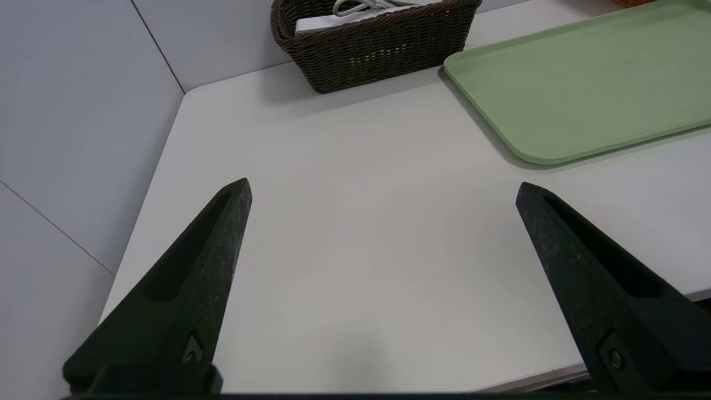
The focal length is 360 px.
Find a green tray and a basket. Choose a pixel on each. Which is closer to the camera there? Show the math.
Green tray: at (591, 86), depth ≈ 42.1 cm
Basket: at (391, 45), depth ≈ 48.7 cm
Comparison: 42.1 < 48.7
Answer: green tray
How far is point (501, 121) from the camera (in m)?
0.406
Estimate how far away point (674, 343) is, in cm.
6.4
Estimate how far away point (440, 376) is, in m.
0.234
